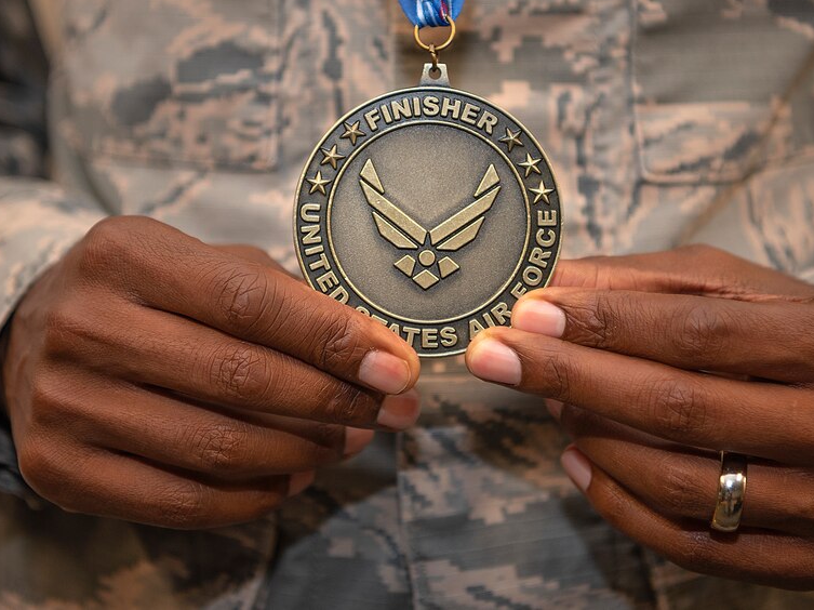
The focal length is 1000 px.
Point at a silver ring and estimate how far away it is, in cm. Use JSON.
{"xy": [731, 492], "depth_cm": 26.2}
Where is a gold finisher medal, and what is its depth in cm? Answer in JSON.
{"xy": [429, 213], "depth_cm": 27.9}
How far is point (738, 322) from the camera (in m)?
0.253
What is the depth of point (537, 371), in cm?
25.5
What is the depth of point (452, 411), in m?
0.308
